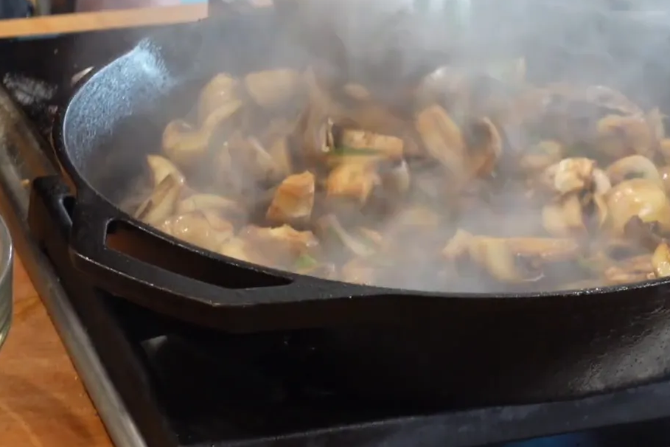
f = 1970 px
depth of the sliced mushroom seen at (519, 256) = 0.861 metres.
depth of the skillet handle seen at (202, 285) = 0.697 metres.
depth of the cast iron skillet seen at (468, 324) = 0.718 metres.
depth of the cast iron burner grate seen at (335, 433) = 0.740 metres.
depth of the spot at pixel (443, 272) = 0.860 metres.
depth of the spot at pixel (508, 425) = 0.758 metres.
